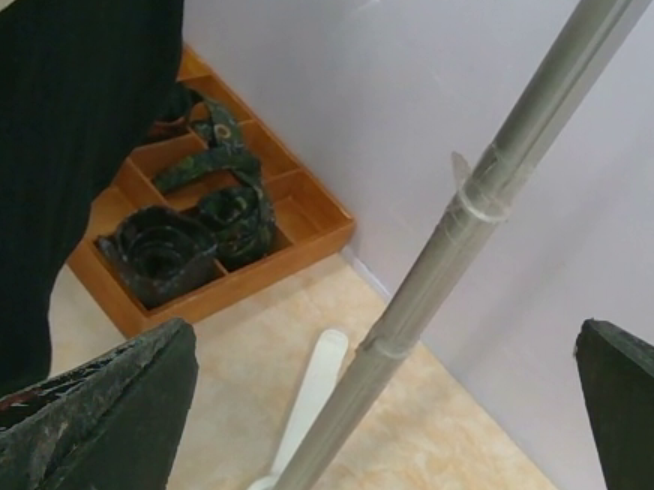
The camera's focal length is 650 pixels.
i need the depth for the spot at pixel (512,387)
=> It's roughly 630 mm from the lens.
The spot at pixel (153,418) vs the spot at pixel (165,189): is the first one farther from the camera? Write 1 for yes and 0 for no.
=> 0
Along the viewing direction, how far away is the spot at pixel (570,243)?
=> It's 540 mm away.
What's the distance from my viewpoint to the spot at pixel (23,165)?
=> Estimated at 209 mm.
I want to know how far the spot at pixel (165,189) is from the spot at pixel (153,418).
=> That's roughly 572 mm.
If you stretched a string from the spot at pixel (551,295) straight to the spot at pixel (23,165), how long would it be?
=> About 471 mm, straight-line.
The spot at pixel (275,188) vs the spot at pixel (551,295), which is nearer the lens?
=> Looks like the spot at pixel (551,295).
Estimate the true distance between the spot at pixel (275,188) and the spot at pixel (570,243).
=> About 325 mm, straight-line.
